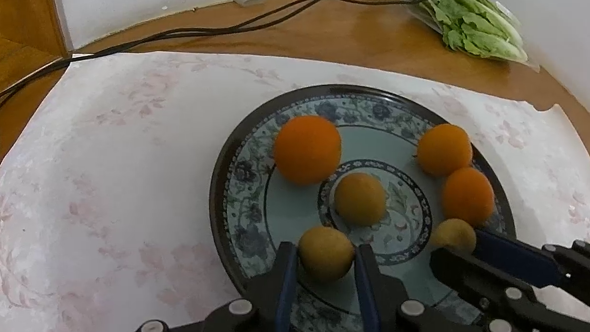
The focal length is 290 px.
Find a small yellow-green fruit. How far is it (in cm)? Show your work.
Position in the image: (326, 254)
Edges: (322, 226), (331, 280)
Span in pixels = √((331 − 322)² + (280 − 226)²) = 55 px
Real span ≈ 2.4 cm
Distance = focal length × real span ÷ span in pixels = 290 × 2.4 ÷ 55 = 12.7 cm
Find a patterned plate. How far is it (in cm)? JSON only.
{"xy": [236, 185], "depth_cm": 14.2}
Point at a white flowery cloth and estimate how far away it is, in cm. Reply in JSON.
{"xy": [74, 209], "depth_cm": 12.2}
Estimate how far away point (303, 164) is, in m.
0.140
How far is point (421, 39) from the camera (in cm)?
34.6
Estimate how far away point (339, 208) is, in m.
0.142
